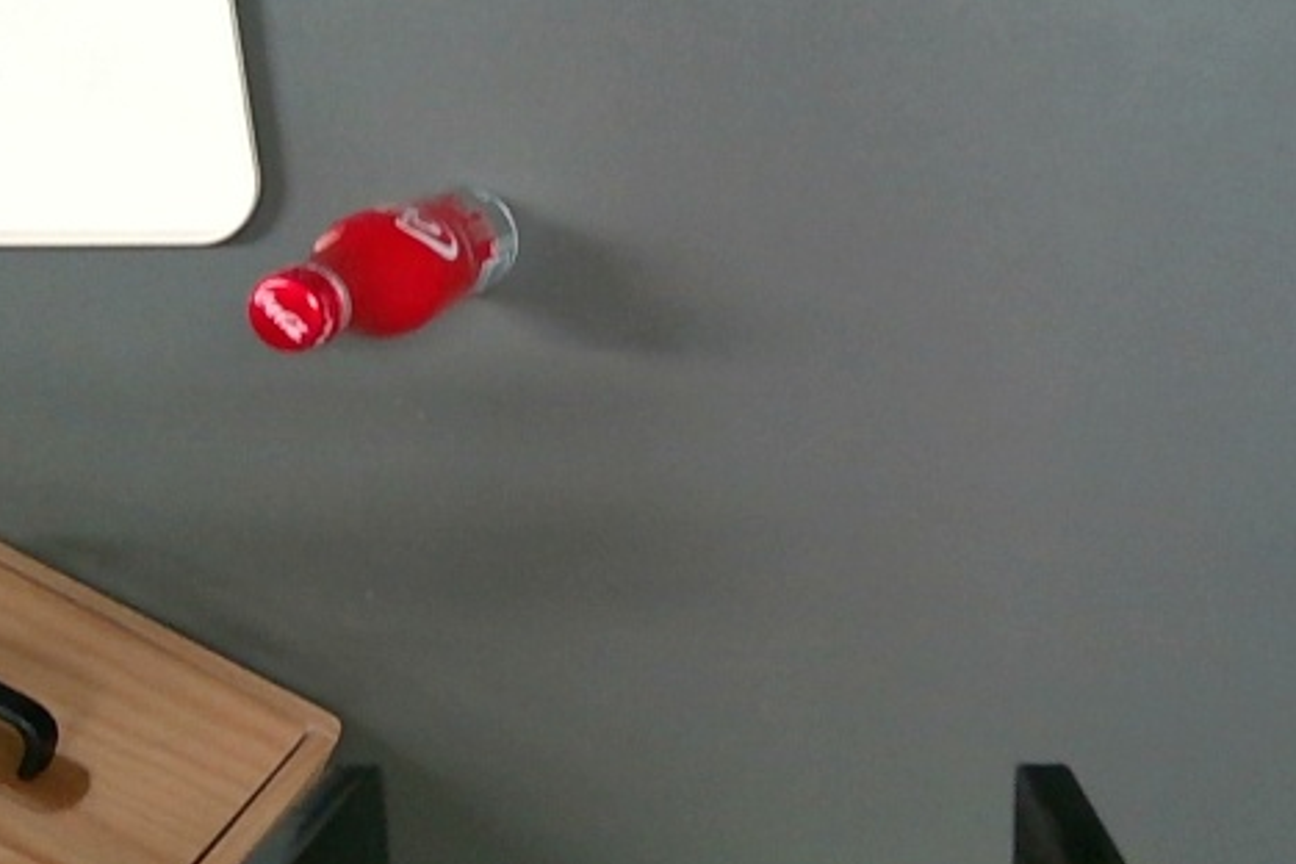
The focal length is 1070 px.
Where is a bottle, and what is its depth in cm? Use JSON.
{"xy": [389, 267], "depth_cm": 40.5}
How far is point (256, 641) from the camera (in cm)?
60.1
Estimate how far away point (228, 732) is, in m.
0.56
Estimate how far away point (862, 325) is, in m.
0.53
